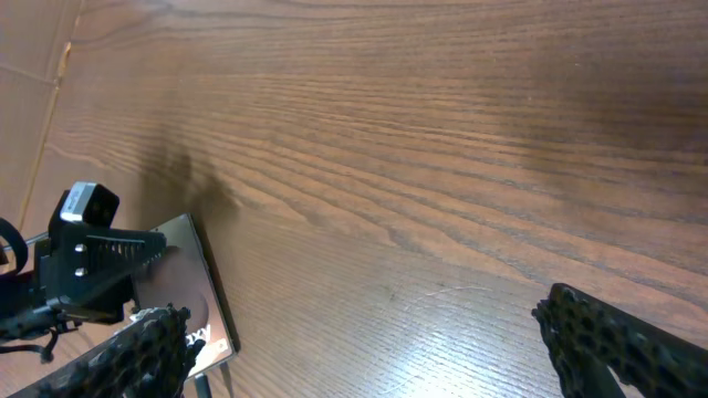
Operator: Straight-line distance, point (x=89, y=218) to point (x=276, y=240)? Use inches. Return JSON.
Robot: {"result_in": 7.2}
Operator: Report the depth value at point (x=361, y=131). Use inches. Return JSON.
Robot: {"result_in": 11.9}
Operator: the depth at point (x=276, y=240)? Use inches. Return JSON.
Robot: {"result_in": 13.1}
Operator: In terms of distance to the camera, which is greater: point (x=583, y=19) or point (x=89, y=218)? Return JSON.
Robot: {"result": "point (x=89, y=218)"}
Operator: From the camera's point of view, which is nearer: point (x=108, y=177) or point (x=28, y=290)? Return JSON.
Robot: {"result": "point (x=28, y=290)"}
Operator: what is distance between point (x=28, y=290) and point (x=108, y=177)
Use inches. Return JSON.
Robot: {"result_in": 10.5}
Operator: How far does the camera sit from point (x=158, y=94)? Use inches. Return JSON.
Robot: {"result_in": 19.0}
